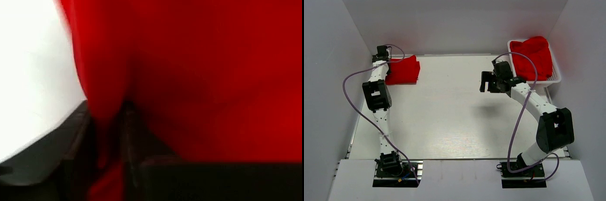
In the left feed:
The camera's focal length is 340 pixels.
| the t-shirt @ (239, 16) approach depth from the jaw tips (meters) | 0.014 |
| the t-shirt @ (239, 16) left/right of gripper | right |
